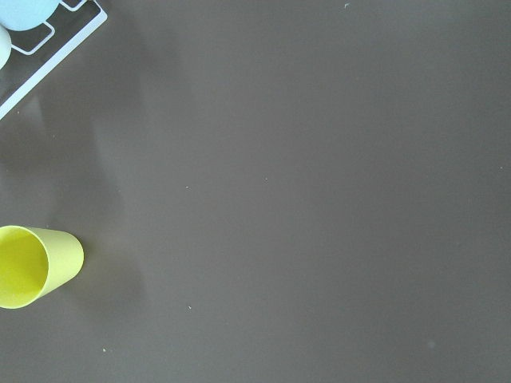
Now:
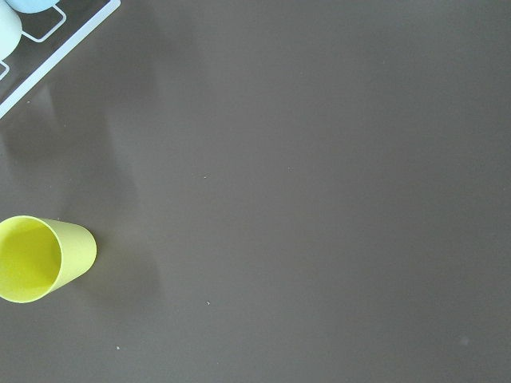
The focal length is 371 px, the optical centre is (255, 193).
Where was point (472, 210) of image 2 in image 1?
[440, 220]
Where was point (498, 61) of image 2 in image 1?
[468, 78]
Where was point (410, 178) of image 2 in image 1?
[383, 189]
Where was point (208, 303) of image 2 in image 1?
[190, 307]
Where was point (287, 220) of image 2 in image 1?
[266, 229]
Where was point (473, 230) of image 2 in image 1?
[442, 239]
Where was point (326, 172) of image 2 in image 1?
[303, 183]
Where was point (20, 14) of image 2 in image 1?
[10, 32]
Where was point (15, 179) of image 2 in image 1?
[5, 187]
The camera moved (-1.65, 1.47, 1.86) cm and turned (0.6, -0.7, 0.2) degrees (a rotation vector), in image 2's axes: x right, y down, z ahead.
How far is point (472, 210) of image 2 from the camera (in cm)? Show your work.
Match in image 1: (440, 220)
Lens distortion: small
Without the rotation = (440, 220) rotated by (-0.6, 0.7, -0.2) degrees = (446, 223)
Shift in x = 446 - 472 = -26 px
Pixels from centre = 446 - 255 = 191 px
Depth = (focal length * move right - pixels from centre * move ahead) / shift = (371 * (-1.65) - 191 * 1.86) / (-26) = (-612.15 - 355.26) / (-26) = -967.41 / (-26) = 37.2 cm
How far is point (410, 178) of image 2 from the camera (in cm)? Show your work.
Match in image 1: (383, 189)
Lens distortion: small
Without the rotation = (383, 189) rotated by (-0.6, 0.7, -0.2) degrees = (388, 192)
Shift in x = 388 - 410 = -22 px
Pixels from centre = 388 - 255 = 133 px
Depth = (focal length * move right - pixels from centre * move ahead) / shift = (371 * (-1.65) - 133 * 1.86) / (-22) = (-612.15 - 247.38) / (-22) = -859.53 / (-22) = 39.1 cm
